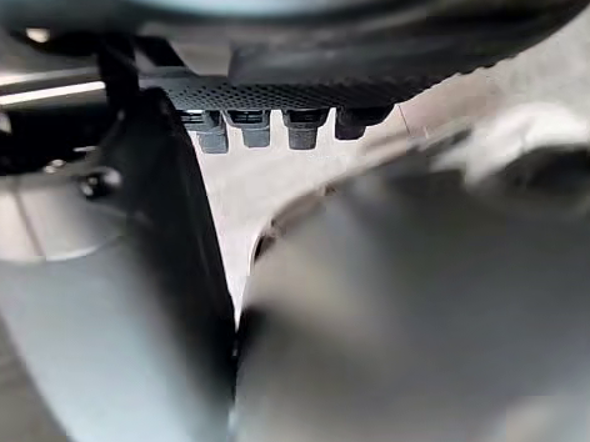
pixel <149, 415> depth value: 7 cm
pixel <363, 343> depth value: 6 cm
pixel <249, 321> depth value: 8 cm
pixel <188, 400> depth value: 7 cm
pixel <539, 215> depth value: 8 cm
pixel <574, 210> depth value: 8 cm
